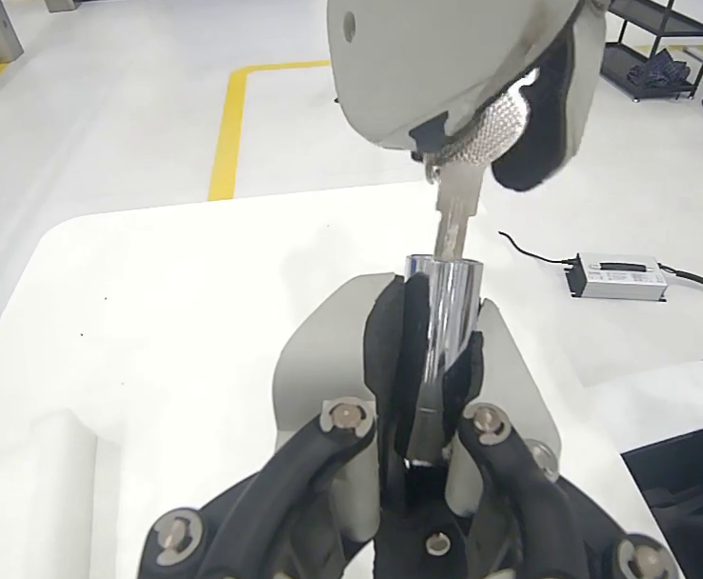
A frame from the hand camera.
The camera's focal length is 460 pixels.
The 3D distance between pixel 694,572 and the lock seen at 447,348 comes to 0.754 m.
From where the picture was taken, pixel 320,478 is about 0.079 m away.
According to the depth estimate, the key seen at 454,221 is 0.109 m from the camera.
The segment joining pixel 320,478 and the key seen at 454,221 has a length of 0.065 m.
